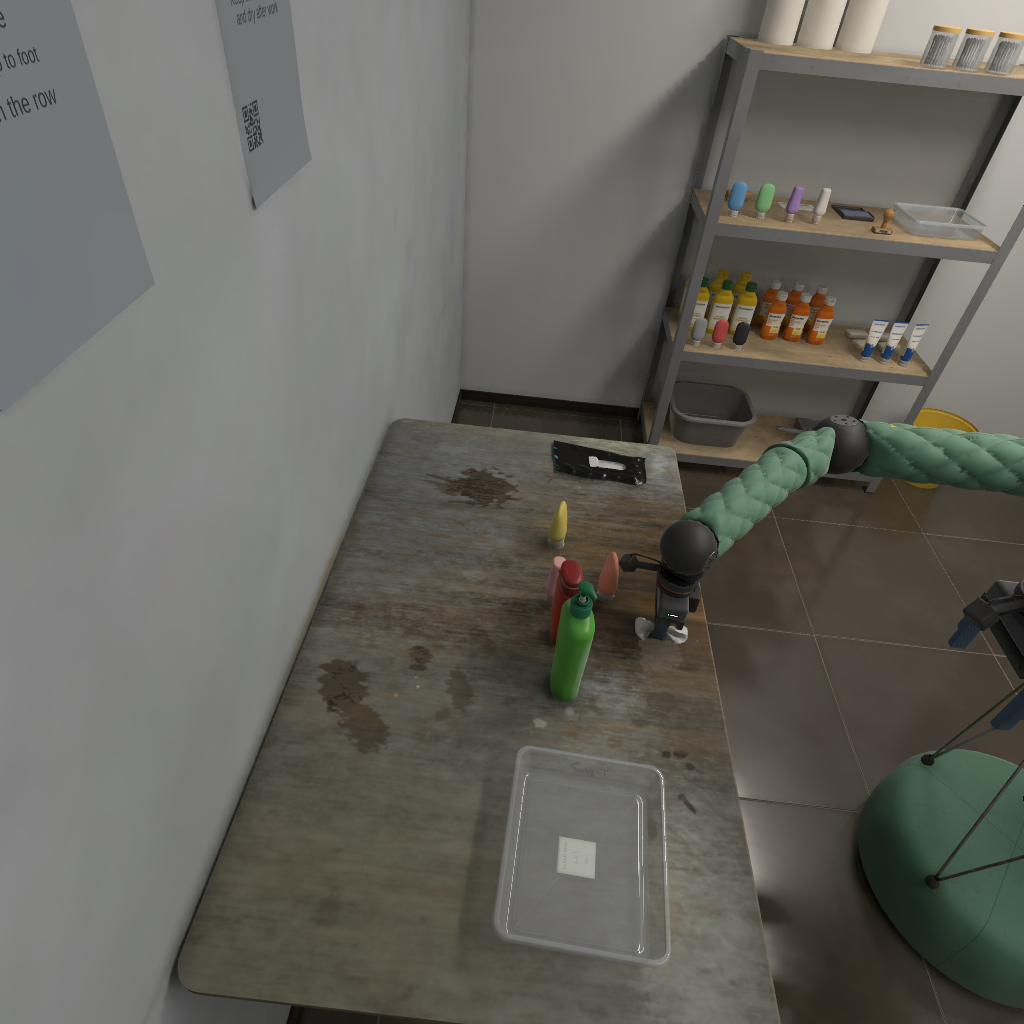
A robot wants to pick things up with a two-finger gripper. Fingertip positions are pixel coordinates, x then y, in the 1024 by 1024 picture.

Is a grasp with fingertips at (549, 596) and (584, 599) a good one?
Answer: No

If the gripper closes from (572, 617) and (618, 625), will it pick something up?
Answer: No

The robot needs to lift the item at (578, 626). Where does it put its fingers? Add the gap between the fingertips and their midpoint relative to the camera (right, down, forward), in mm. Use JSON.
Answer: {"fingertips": [[561, 599], [607, 606]], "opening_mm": 67, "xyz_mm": [104, 130, 943]}

